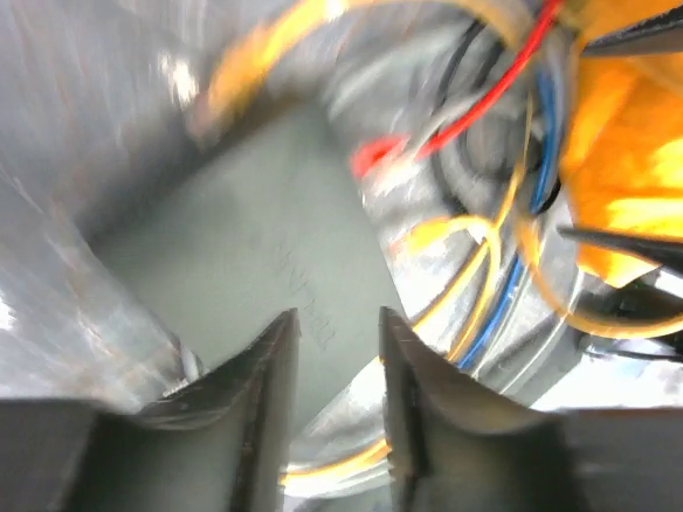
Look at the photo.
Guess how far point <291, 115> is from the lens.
Close to 7.3 in.
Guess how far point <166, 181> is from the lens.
Close to 7.2 in.
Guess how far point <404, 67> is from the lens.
Close to 9.5 in.
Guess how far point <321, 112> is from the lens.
Close to 7.6 in.
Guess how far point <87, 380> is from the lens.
Close to 7.8 in.
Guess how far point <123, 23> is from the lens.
Close to 6.3 in.
